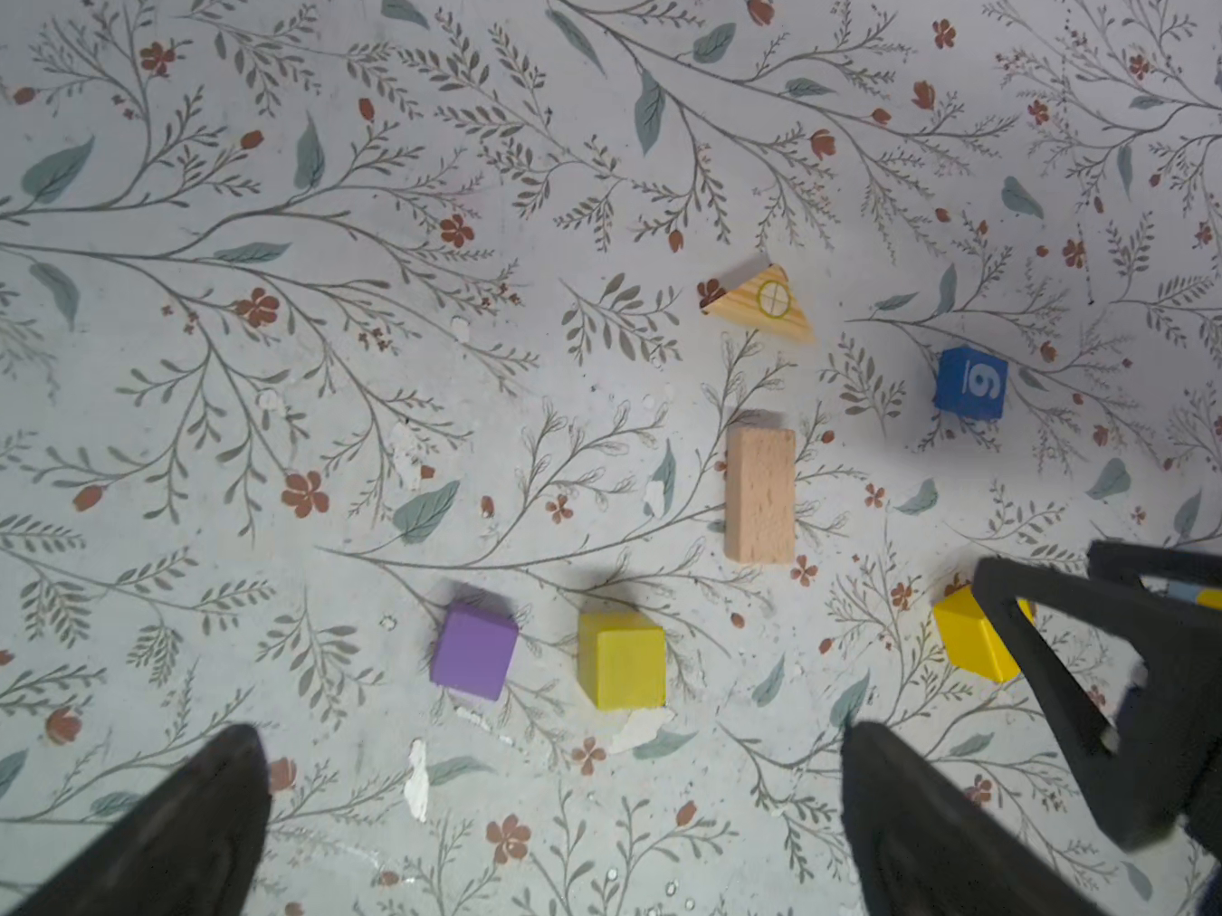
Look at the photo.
**Given a maximum jaw aperture of 2 cm, is the purple cube at [476, 648] narrow enough to be grasped between the jaws? (yes/no)**
no

**In the camera's frame, what displacement brings the yellow cube at [621, 640] to where the purple cube at [476, 648] is? Give left/right, up/down and forward/back. [centimetres]**
left: 6.0 cm; down: 0.3 cm; forward: 0.1 cm

